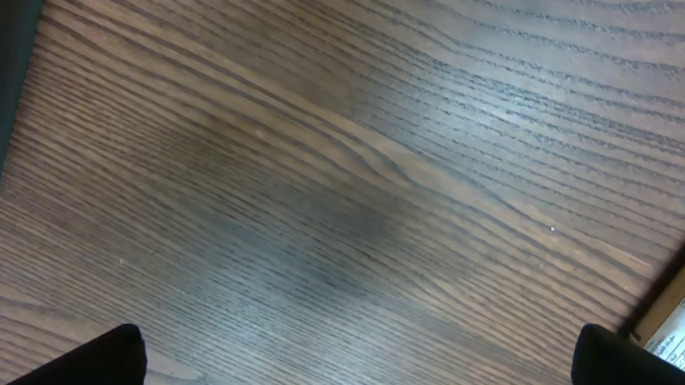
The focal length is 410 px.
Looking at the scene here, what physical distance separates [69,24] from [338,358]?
20.8cm

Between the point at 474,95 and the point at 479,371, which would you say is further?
the point at 479,371

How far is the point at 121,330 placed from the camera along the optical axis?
8.8 centimetres

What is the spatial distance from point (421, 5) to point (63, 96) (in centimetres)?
17.2

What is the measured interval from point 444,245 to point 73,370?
161 mm

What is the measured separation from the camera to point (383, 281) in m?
0.206

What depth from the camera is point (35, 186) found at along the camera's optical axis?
20.7cm

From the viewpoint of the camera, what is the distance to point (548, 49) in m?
0.177

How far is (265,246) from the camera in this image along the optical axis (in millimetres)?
206

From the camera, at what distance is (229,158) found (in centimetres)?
19.7

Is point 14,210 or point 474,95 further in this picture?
point 14,210

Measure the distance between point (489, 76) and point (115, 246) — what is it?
202mm

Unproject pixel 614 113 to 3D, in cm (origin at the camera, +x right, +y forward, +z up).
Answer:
(12.4, 18.1, 3.6)

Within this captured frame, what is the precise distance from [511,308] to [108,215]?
0.212 m

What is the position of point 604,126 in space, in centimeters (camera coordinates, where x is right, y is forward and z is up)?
(12.0, 18.2, 3.0)

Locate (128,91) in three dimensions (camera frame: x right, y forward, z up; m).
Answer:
(-0.101, 0.194, 0.047)

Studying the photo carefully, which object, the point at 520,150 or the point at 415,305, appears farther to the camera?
the point at 415,305

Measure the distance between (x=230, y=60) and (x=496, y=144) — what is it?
0.128m

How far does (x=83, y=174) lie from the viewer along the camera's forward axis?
20.4 cm

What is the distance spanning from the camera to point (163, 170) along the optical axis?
201 mm

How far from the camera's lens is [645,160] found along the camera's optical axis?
0.605ft
